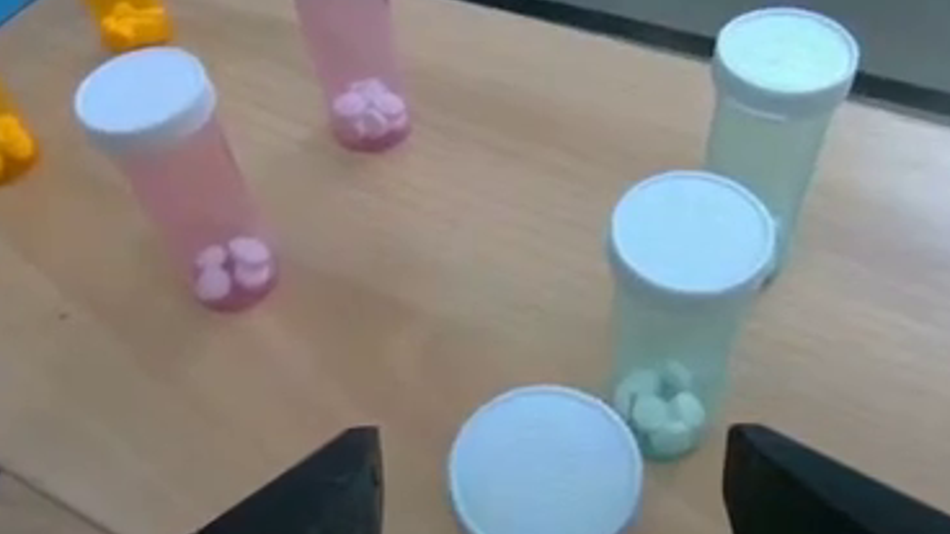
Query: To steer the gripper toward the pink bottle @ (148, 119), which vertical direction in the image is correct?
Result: up
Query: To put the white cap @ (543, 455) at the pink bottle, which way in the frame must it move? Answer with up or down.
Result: up
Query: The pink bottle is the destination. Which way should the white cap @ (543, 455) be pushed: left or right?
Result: left
